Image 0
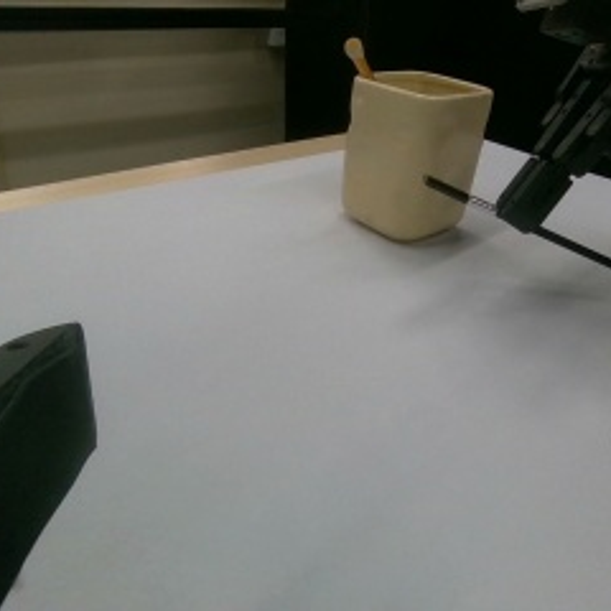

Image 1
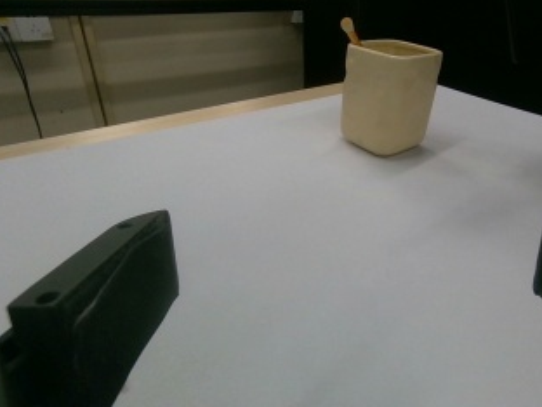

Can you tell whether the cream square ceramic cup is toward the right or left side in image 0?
right
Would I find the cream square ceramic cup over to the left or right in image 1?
right
